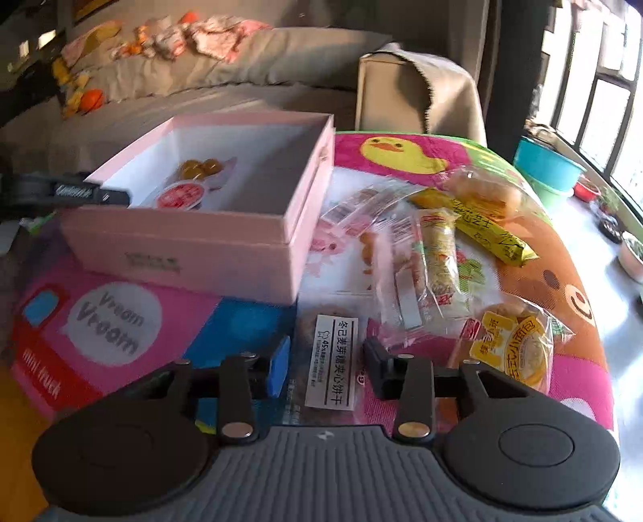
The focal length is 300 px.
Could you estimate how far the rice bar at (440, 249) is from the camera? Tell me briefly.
Depth: 20.3 centimeters.
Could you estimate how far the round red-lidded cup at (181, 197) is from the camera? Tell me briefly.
Depth: 25.5 centimeters.
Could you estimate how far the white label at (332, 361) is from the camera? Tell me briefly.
Depth: 16.7 centimeters.
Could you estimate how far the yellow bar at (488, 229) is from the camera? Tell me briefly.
Depth: 23.7 centimeters.
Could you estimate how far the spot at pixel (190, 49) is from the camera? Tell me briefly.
Depth: 105.3 centimeters.
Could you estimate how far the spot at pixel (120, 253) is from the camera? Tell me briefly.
Depth: 18.1 centimeters.
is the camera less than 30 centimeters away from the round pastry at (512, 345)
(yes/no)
Yes
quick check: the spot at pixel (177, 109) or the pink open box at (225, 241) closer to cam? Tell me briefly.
The pink open box at (225, 241) is in front.
